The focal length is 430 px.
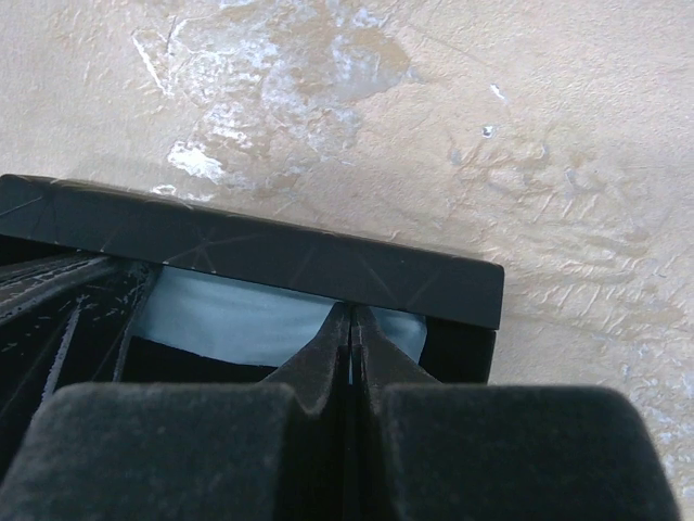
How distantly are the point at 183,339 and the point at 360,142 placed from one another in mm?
95

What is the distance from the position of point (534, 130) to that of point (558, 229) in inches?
1.37

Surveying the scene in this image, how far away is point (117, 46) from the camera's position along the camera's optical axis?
0.497ft

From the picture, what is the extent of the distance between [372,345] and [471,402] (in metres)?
0.07

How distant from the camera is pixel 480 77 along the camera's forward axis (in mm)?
144

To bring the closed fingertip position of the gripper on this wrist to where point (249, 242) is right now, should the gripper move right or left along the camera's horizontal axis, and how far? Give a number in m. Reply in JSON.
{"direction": "left", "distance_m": 0.030}

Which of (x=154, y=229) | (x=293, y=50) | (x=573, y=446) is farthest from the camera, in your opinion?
(x=293, y=50)

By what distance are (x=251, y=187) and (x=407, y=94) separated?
64 millimetres

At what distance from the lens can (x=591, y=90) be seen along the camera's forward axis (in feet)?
0.46

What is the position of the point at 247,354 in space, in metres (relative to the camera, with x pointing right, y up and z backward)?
(-0.039, -0.032, -0.154)

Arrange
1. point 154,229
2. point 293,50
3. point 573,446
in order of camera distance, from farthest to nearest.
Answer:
point 293,50 → point 154,229 → point 573,446

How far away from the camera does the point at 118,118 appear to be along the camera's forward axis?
15.4 cm

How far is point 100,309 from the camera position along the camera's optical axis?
5.00 inches

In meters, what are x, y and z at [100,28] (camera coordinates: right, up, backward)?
(-0.091, 0.085, -0.151)

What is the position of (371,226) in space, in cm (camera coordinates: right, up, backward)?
(0.6, 1.4, -15.1)

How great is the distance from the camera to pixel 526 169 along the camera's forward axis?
0.477 feet

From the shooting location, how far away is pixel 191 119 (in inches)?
6.00

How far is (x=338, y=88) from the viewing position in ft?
0.48

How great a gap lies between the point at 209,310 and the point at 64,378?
4.9 cm

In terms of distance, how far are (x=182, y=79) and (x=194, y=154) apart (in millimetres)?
27

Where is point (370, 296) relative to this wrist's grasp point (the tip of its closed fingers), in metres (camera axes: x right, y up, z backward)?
(0.006, 0.007, 0.027)

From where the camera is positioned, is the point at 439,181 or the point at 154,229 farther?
the point at 439,181

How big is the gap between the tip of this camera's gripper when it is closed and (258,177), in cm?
5.8

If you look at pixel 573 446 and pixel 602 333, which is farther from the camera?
pixel 602 333

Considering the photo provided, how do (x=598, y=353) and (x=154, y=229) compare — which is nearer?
(x=154, y=229)

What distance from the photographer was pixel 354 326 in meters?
0.12

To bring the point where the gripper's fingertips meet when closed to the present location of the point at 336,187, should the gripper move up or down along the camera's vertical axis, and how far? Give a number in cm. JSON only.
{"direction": "up", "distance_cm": 4.4}
